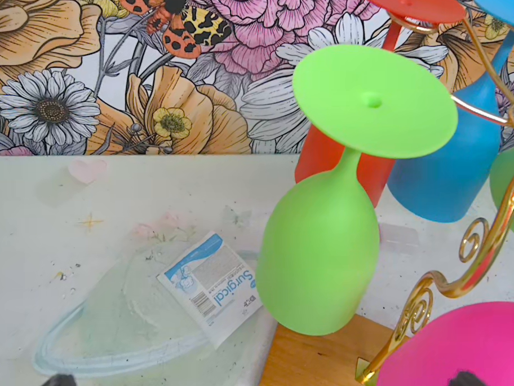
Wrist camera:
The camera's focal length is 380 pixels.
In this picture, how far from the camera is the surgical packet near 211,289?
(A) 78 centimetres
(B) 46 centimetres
(B) 46 centimetres
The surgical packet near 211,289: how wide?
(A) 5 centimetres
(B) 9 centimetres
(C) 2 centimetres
(B) 9 centimetres
